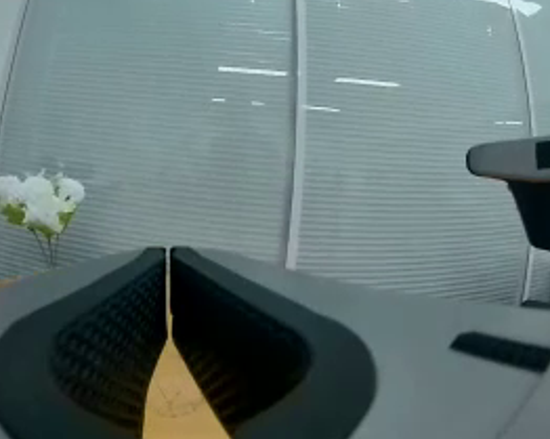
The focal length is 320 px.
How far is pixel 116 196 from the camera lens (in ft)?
3.206

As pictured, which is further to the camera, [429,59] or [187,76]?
[429,59]

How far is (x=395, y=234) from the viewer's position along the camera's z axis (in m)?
1.197

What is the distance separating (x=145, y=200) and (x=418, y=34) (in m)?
1.209

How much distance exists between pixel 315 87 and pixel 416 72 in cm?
42.5

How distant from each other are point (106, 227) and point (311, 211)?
26.98 inches

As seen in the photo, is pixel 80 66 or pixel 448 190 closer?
pixel 80 66

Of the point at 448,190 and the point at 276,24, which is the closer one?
the point at 276,24

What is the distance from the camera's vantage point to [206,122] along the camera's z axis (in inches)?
39.55

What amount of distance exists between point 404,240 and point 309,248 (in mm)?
350

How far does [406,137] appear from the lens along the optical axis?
116.4 cm

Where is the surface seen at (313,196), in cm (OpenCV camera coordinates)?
(12.9, -7.4, 110.8)

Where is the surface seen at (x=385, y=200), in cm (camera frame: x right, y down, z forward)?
(38.3, -5.3, 117.1)

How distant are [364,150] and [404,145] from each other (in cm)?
16.2

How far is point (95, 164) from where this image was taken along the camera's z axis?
0.944 metres

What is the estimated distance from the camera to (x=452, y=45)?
1.179 m

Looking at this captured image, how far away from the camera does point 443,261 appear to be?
1.264 m

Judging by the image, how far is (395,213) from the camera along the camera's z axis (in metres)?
1.186

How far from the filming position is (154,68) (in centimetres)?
93.3

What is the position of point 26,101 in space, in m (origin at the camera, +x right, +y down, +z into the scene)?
(-0.875, -0.368, 0.843)

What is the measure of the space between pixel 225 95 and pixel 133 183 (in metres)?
0.435
